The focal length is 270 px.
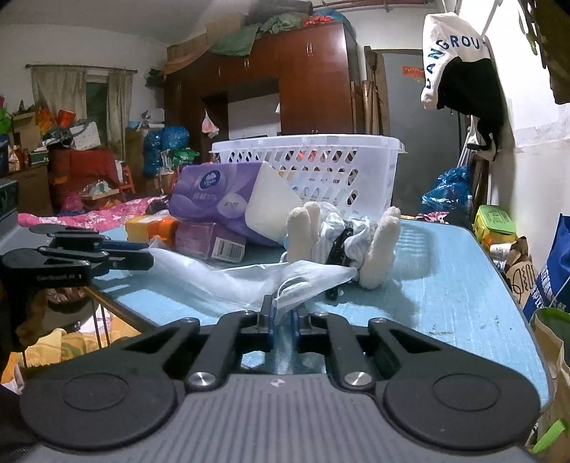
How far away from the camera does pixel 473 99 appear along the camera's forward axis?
2.896 ft

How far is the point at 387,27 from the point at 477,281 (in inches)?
127.59

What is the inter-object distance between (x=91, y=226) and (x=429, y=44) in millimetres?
2000

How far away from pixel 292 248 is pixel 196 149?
3.351 metres

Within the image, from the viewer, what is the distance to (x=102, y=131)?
2750 mm

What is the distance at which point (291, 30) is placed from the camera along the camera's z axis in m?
2.154

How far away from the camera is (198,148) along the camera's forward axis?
313.5 cm

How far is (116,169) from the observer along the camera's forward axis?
279.1 centimetres

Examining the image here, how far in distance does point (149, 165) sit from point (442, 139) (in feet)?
11.197

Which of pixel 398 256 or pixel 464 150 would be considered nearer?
pixel 398 256

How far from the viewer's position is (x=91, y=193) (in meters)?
2.272

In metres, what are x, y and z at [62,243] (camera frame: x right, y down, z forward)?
(-0.230, 0.004, 0.205)

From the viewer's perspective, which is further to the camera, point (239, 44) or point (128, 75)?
point (128, 75)

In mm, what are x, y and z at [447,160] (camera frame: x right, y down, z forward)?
(1609, -770, 2187)

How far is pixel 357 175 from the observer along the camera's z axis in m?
0.294

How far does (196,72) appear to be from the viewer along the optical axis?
280.6cm

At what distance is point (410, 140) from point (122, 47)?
13.218 ft

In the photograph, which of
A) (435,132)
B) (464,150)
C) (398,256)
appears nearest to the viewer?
(398,256)

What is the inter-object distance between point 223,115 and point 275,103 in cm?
78.4

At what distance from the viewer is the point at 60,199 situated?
82.10 inches

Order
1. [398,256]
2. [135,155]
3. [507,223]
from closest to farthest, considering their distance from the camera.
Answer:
[398,256] → [507,223] → [135,155]

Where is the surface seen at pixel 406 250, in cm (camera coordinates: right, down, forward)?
(14.1, 1.3, 28.7)

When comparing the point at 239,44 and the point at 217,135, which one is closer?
the point at 239,44
